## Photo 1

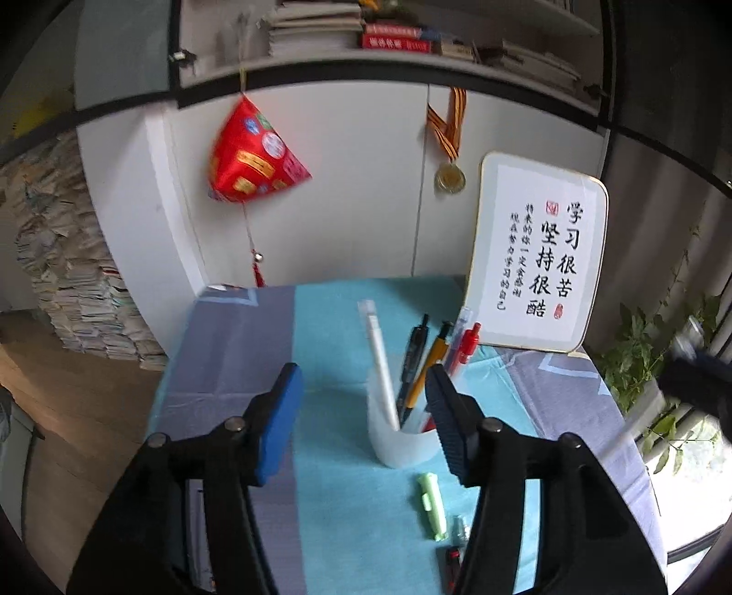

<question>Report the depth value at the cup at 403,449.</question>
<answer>Depth: 18.8 cm.</answer>
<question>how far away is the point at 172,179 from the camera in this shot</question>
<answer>45.5 cm or so.</answer>
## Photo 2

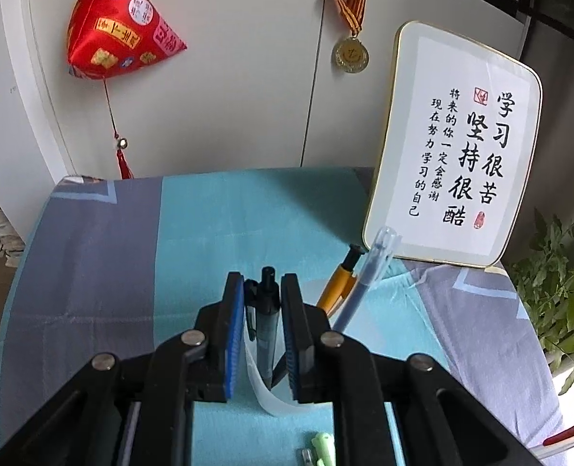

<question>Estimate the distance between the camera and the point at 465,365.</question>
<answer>Looks like 22.6 cm.</answer>
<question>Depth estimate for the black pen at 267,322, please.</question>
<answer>It's 12.6 cm away.</answer>
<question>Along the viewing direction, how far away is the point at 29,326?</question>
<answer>I'd say 19.0 cm.</answer>
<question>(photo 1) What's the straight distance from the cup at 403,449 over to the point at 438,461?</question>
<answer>I get 7.1 cm.</answer>
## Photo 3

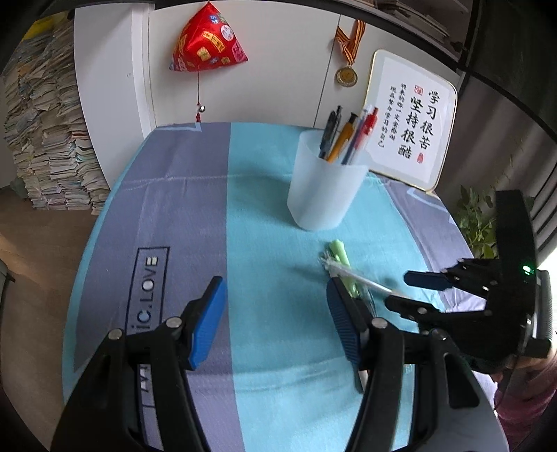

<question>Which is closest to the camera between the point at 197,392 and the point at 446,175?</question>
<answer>Pretty sure it's the point at 197,392.</answer>
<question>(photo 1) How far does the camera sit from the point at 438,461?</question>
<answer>Approximately 22.9 cm.</answer>
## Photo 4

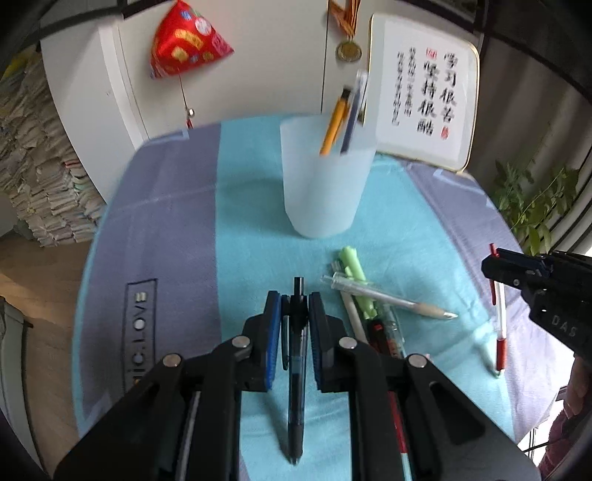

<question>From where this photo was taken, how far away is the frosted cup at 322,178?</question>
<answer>Depth: 15.6 cm.</answer>
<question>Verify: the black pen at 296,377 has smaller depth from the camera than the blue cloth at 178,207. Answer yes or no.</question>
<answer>yes</answer>
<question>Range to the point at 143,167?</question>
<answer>Roughly 28.7 cm.</answer>
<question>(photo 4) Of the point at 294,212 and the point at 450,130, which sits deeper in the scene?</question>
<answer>The point at 450,130 is more distant.</answer>
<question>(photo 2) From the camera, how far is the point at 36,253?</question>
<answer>It's about 24.1 cm away.</answer>
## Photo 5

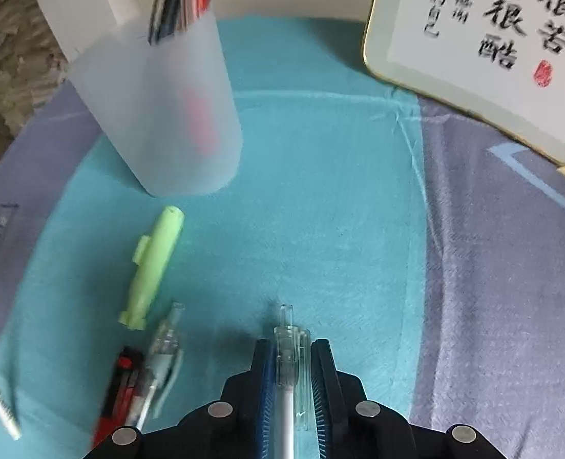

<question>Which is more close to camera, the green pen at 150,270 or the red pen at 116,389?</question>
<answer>The red pen sits closer.</answer>
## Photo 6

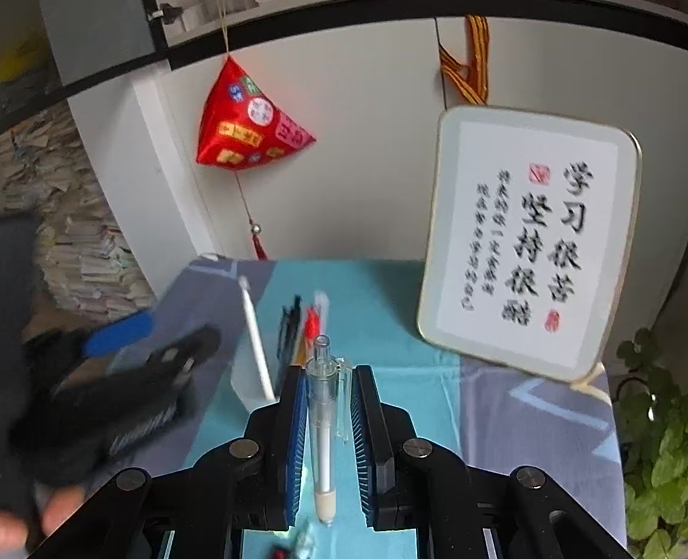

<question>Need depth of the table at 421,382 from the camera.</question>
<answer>34.7 cm.</answer>
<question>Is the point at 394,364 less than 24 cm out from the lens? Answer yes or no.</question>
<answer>no</answer>
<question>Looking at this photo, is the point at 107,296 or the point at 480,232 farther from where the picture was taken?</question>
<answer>the point at 107,296</answer>
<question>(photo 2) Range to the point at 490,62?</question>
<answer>20.7 cm, roughly.</answer>
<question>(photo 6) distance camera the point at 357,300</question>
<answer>The camera is 45.5 cm from the point at 357,300.</answer>
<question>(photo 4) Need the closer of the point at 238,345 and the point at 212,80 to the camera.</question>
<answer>That's the point at 238,345.</answer>
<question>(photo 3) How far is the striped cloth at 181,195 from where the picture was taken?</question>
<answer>Approximately 25.1 cm.</answer>
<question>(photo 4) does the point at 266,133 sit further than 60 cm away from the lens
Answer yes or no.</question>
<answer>no</answer>
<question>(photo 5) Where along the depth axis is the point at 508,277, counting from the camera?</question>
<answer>Its depth is about 13.2 cm.</answer>
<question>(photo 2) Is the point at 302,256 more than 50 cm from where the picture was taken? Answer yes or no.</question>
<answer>no</answer>
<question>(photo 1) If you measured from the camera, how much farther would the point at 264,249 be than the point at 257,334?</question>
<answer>The point at 264,249 sits 25.7 cm further back.</answer>
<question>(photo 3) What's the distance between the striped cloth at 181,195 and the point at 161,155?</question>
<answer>Best guess: 11.5 cm.</answer>
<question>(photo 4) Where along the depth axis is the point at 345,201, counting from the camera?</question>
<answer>That's 18.2 cm.</answer>
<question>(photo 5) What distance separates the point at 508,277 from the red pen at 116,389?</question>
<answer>The distance is about 20.1 cm.</answer>
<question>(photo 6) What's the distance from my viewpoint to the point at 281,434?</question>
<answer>It's roughly 8.3 cm from the lens.</answer>
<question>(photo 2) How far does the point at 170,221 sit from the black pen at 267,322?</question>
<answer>It's about 21.7 cm.</answer>
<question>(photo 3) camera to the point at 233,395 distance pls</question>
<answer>It's roughly 12.7 cm from the lens.</answer>
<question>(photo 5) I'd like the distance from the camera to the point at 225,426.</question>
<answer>I'd say 6.7 cm.</answer>
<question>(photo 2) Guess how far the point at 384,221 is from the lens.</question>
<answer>Approximately 28.5 cm.</answer>
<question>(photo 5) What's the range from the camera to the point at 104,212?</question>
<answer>Around 18.5 cm.</answer>
